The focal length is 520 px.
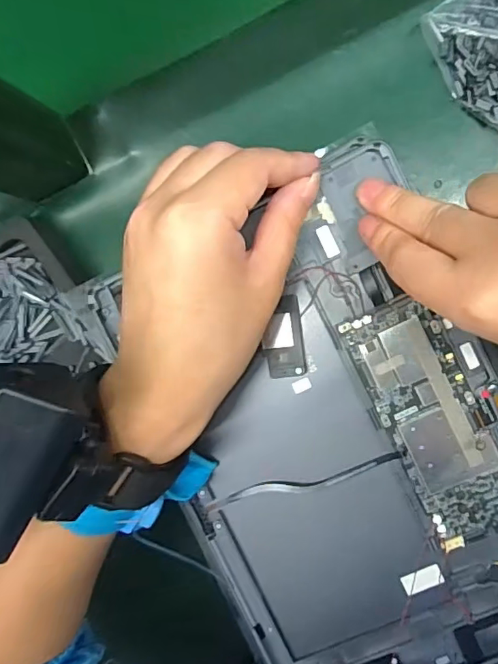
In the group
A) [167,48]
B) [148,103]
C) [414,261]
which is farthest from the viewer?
[167,48]

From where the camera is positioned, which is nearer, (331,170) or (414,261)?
(414,261)

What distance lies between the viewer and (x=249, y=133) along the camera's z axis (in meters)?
0.322

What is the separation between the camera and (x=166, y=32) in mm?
401

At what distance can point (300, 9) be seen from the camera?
0.313m

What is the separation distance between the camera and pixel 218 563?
27.2cm

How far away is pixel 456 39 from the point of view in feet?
0.944

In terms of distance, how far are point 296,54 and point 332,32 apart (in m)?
0.026

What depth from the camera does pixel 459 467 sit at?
237mm

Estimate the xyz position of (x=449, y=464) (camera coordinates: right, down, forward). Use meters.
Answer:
(0.099, 0.064, 0.239)

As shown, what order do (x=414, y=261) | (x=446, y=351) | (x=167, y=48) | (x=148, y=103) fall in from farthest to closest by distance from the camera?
(x=167, y=48)
(x=148, y=103)
(x=446, y=351)
(x=414, y=261)

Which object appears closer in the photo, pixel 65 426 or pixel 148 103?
pixel 65 426

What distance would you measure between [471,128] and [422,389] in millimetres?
172

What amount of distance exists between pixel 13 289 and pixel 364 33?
0.267m

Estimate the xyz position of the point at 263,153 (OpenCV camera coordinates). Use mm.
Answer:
(8, -73, 213)

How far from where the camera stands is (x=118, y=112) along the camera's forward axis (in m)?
0.332

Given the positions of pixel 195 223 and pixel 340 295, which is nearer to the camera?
pixel 195 223

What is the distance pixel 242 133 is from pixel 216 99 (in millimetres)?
28

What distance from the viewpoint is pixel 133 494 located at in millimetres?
224

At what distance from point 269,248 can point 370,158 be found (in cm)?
6.6

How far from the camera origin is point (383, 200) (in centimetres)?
21.8

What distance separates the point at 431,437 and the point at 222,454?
107 millimetres

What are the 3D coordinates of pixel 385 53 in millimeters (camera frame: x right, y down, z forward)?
(86, -170, 305)
